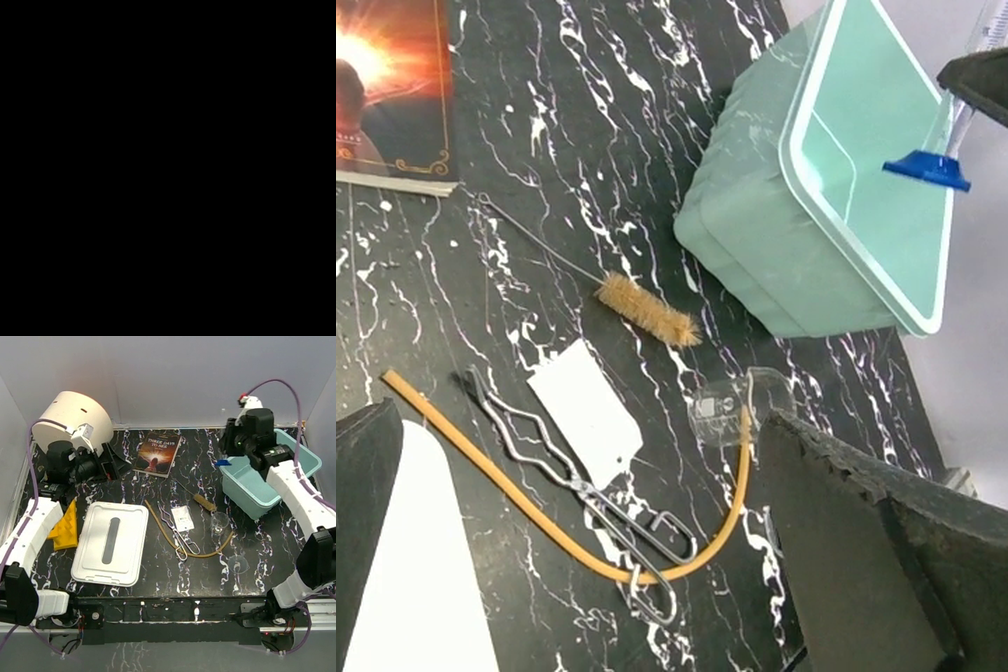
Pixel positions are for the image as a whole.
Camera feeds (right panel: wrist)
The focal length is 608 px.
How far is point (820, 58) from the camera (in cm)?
46.3
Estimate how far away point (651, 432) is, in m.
0.47
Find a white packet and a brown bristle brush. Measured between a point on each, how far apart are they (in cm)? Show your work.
White packet: pixel (583, 412), depth: about 43.4 cm
Brown bristle brush: pixel (648, 309), depth: about 47.2 cm
Difference across the image: about 9.0 cm
Depth difference = 47.2 - 43.4 = 3.8 cm
Distance = sqrt(difference across the image^2 + depth difference^2) = sqrt(9.0^2 + 3.8^2) = 9.8 cm
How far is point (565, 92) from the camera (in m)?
0.49
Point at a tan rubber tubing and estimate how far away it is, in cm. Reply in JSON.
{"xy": [423, 404], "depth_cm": 36.2}
